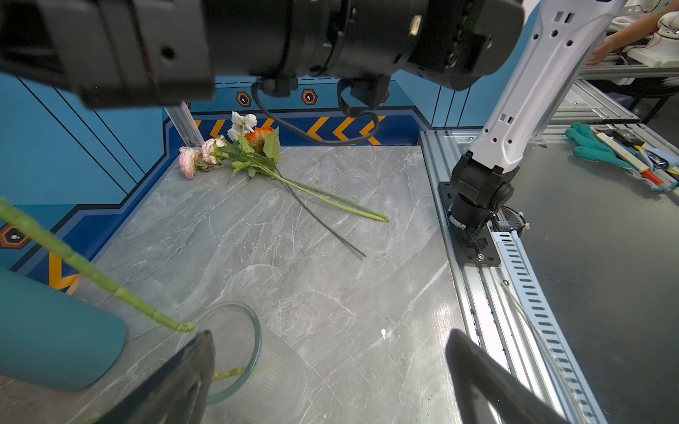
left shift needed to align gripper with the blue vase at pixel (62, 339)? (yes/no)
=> Yes.
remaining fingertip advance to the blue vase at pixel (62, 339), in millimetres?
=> About 142 mm.
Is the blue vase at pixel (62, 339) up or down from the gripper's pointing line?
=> Down.
